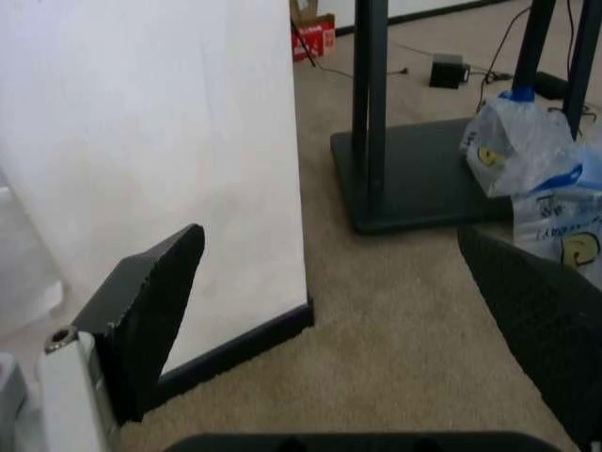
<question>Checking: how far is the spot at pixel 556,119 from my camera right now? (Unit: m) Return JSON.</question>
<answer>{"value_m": 0.667}</answer>
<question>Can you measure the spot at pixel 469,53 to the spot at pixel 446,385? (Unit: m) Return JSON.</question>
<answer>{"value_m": 1.542}</answer>
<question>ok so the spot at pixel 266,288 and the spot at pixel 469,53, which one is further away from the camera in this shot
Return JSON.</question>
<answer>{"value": "spot at pixel 469,53"}</answer>
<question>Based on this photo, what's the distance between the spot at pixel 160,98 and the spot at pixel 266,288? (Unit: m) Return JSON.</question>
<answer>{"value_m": 0.289}</answer>
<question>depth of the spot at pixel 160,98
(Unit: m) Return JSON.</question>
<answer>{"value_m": 0.365}</answer>
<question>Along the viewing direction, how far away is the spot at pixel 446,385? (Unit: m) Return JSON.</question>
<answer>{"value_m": 0.537}</answer>
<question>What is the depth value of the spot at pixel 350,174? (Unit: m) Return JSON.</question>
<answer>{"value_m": 0.872}</answer>
